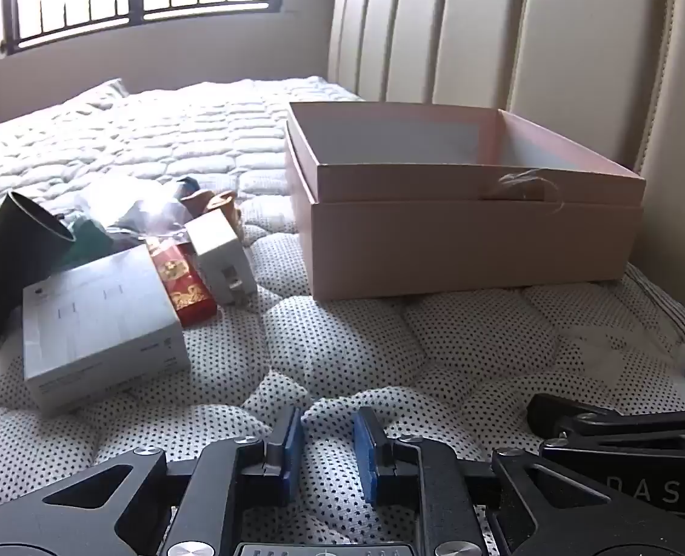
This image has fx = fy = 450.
Would the spot at pixel <659, 109> be farther from the viewpoint than the white product box at <103, 324>?
[A] No [B] Yes

[B]

Depth of the spot at pixel <91, 116> from the viewer?
[A] 39.8 cm [B] 80.3 cm

[B]

At what distance from the camera does the white plug adapter at <220, 256> appear?
[A] 11.7 cm [B] 21.3 cm [C] 39.0 cm

[B]

How much more depth does the padded beige headboard at <594, 34> have than the black funnel at <20, 251>?
[A] 16.3 cm [B] 26.9 cm [C] 44.2 cm [D] 9.9 cm

[D]

Tell me if the spot at pixel <208, 20> is beyond 300 cm from the camera.
[A] Yes [B] No

[B]

The spot at pixel <263, 405> — depth?
[A] 41.9 cm [B] 10.7 cm [C] 26.6 cm [D] 16.9 cm

[D]

depth from camera for the spot at pixel <99, 268>
[A] 19.7 cm [B] 85.5 cm [C] 178.2 cm [D] 41.0 cm

[A]

